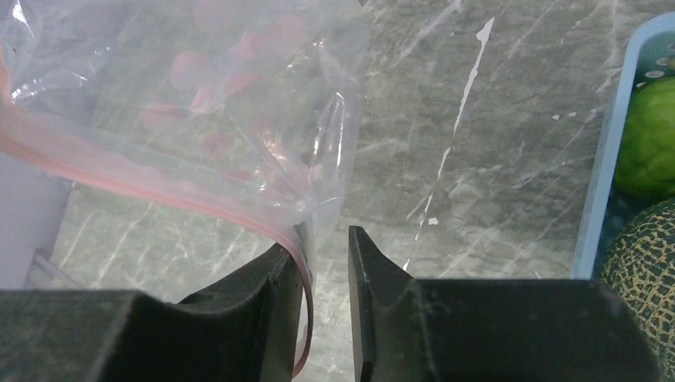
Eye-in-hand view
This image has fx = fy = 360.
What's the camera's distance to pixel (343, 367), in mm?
317 mm

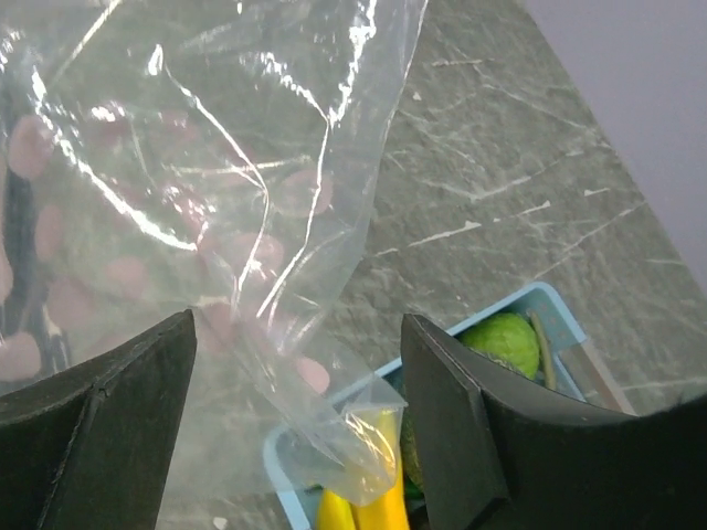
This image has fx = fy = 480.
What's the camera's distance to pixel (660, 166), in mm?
649 mm

